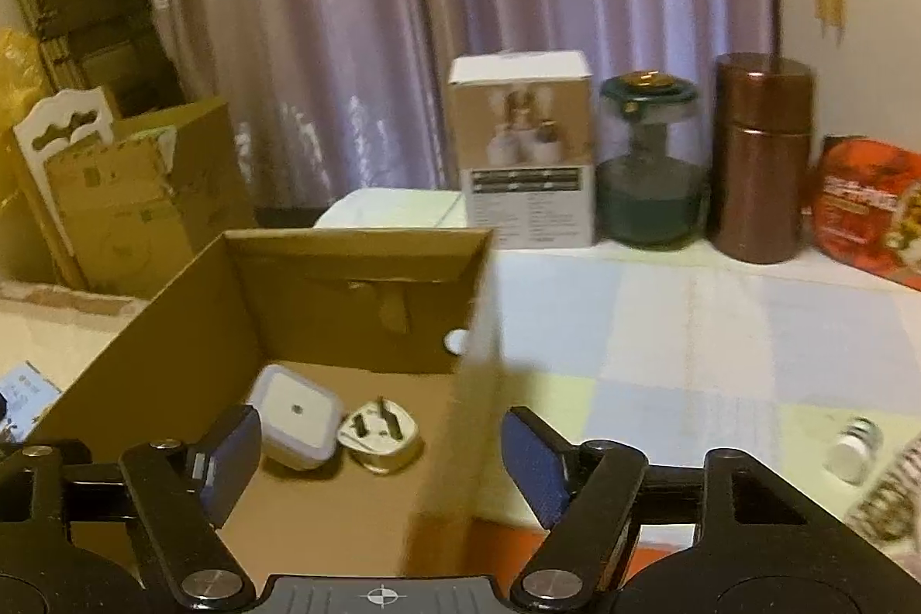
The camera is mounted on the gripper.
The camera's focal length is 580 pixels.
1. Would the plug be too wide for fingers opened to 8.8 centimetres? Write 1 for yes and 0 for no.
0
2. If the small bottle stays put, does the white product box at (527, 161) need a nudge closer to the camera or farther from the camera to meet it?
closer
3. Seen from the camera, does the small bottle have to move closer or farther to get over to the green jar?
farther
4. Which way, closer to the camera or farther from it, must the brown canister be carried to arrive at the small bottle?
closer
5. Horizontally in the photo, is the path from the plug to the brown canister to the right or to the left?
right
